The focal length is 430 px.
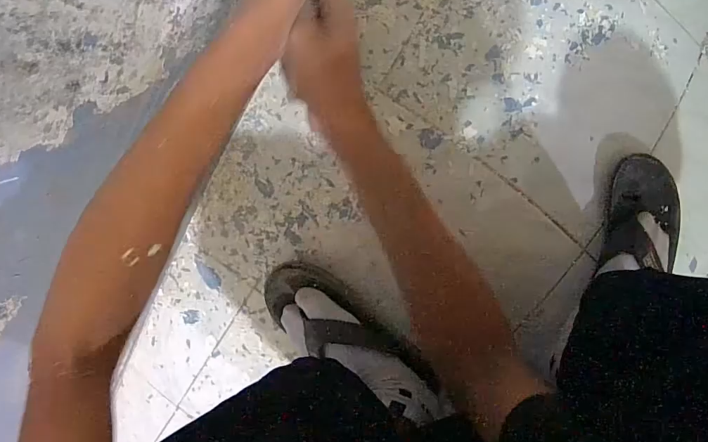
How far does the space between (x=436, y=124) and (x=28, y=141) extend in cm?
39.4

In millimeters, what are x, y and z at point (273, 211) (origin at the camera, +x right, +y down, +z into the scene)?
(-100, -12, 535)

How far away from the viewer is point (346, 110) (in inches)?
11.76

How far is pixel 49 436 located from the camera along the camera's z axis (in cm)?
17.1

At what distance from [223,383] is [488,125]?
20.80 inches

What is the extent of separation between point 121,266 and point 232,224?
33.0 cm

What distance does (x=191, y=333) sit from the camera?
0.612m

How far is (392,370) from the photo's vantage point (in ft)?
1.658

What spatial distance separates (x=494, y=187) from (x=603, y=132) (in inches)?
5.98

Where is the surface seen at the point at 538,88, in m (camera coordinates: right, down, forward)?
(0.208, -0.144, 0.432)

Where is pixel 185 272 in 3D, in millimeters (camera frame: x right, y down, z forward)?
(-242, 75, 588)

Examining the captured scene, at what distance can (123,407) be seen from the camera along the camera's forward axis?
0.704 metres

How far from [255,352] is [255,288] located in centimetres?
10.2

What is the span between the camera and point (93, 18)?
0.679 feet

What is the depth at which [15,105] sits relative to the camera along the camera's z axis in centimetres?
18.6

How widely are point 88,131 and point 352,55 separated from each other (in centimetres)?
20.1

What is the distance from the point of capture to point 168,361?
2.102 ft

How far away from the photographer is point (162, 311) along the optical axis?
0.616 m
